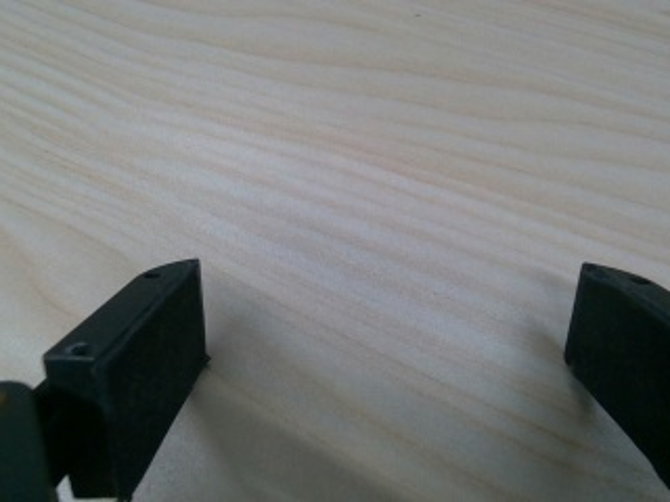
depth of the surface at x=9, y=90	14.4 cm
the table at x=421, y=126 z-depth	13.5 cm
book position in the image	Can't see any book
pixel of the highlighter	Not visible
